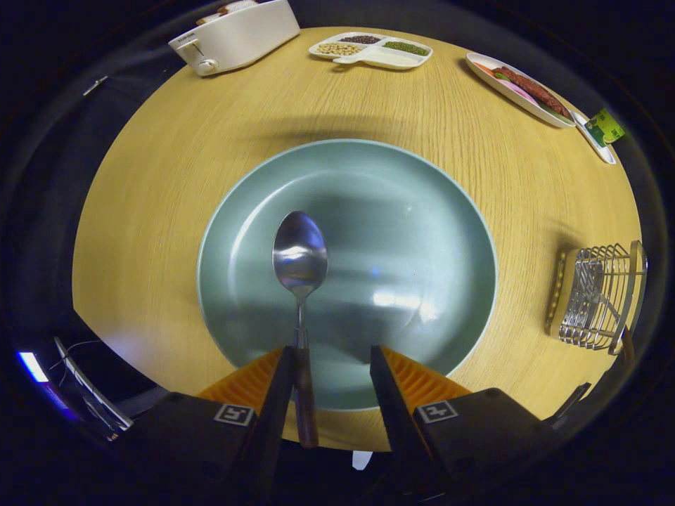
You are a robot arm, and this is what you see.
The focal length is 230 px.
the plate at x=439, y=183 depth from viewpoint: 13.9 cm
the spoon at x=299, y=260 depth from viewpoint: 14.7 cm
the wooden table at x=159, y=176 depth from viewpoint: 19.0 cm
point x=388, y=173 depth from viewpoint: 15.3 cm
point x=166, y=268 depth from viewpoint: 17.0 cm
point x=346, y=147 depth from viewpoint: 14.5 cm
